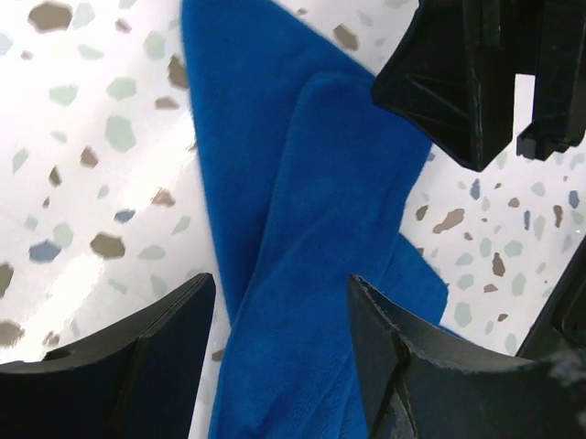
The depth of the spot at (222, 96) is 8.4 inches.
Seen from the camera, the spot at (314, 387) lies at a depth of 9.2 inches.
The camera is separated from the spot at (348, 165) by 9.4 inches.
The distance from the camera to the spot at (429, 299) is 9.9 inches.
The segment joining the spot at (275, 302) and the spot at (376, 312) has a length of 5.4 inches.
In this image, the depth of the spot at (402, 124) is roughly 9.6 inches.
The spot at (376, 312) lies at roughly 3.9 inches from the camera.
